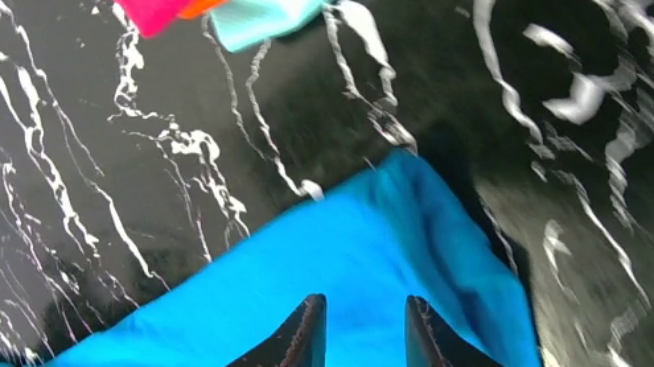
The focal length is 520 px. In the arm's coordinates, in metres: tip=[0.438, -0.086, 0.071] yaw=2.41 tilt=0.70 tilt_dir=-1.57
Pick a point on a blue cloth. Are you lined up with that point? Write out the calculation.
Blue cloth: pixel (389, 238)
Going straight down, the gripper lands at: (431, 247)
Offset right in the picture ~ -0.016 m
Offset up in the picture ~ 0.002 m
Picture right, in the arm's axes = (cos(yaw), sin(yaw)) = (cos(2.41), sin(2.41)) = (-0.744, 0.668)
Picture up, in the arm's axes = (-sin(yaw), cos(yaw)) = (-0.668, -0.744)
Move = offset right * picture right + offset up * picture up = -0.016 * (-0.744, 0.668) + 0.002 * (-0.668, -0.744) = (0.011, -0.012) m
Goal = tip + move = (0.438, -0.086) + (0.011, -0.012) = (0.449, -0.098) m
Length of the move = sqrt(0.011**2 + (-0.012)**2) = 0.016 m
Lined up (within 0.02 m)? 0.016 < 0.02, so yes
